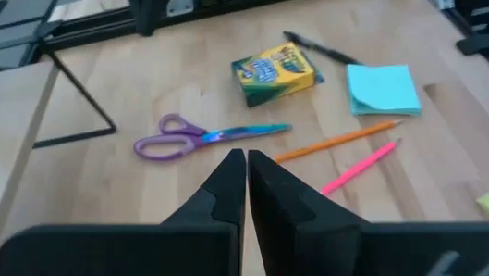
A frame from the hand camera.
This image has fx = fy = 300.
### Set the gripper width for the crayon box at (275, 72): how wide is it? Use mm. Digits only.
101

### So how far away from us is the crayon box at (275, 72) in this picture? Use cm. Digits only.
41.6

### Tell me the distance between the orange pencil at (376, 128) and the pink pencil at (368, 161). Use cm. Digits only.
4.8

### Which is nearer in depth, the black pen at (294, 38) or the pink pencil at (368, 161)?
pink pencil

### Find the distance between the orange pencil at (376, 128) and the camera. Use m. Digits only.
0.360

